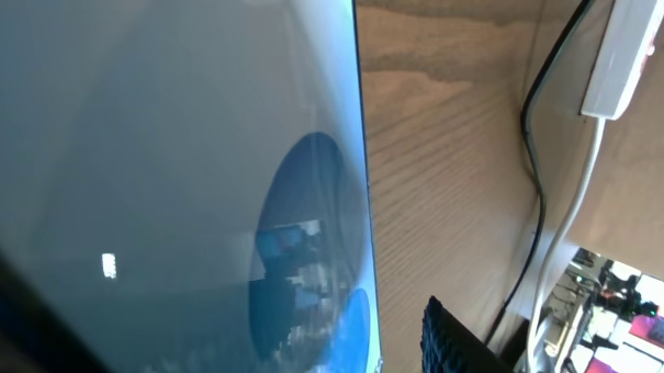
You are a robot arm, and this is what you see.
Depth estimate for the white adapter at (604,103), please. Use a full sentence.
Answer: The distance between the lens and the white adapter at (604,103) is 28 cm.
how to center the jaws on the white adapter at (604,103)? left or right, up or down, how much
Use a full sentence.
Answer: The lateral and vertical move bringing the gripper in line with the white adapter at (604,103) is 20 cm to the right and 2 cm up.
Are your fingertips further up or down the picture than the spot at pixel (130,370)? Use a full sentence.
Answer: The fingertips are further up in the picture.
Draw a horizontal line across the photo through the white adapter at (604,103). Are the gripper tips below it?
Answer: Yes.
